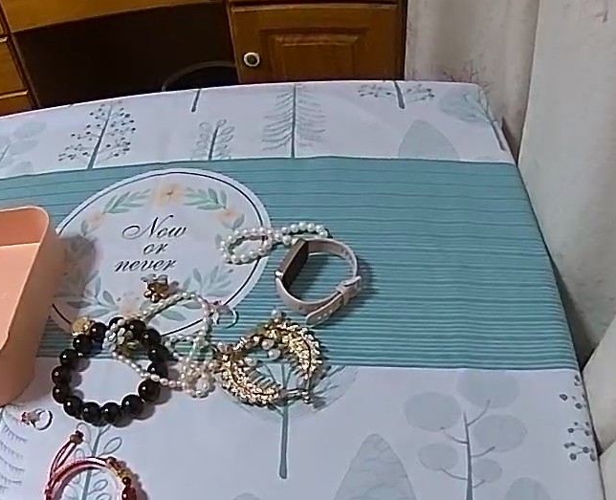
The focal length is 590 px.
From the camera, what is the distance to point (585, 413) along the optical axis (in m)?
0.365

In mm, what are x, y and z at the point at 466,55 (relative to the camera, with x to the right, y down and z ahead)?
(226, -280, 781)

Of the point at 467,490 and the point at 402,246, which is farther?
the point at 402,246

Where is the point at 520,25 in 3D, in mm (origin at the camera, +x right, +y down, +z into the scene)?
(228, -245, 566)

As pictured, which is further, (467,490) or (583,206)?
(583,206)

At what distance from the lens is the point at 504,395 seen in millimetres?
379

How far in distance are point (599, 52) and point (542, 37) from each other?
0.102m

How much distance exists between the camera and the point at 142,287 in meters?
0.458

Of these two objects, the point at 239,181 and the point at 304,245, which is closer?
the point at 304,245

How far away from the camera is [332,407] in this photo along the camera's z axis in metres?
0.377

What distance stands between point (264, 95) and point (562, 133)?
33.2cm

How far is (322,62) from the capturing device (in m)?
1.182

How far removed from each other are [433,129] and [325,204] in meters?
0.159

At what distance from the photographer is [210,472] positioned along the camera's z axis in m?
0.348

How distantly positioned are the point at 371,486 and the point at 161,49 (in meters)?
1.447

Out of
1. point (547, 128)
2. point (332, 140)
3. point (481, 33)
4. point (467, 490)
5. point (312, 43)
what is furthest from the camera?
point (312, 43)

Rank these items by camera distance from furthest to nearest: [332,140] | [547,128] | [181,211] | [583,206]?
[332,140]
[181,211]
[547,128]
[583,206]

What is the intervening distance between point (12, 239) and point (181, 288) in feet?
0.594

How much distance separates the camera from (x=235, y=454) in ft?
1.168

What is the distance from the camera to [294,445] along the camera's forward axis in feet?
1.178

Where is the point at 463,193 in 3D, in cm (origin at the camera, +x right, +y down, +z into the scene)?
(14.0, -5.3, 51.6)

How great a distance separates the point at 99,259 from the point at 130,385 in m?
0.136

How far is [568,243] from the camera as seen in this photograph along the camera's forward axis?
0.446 metres
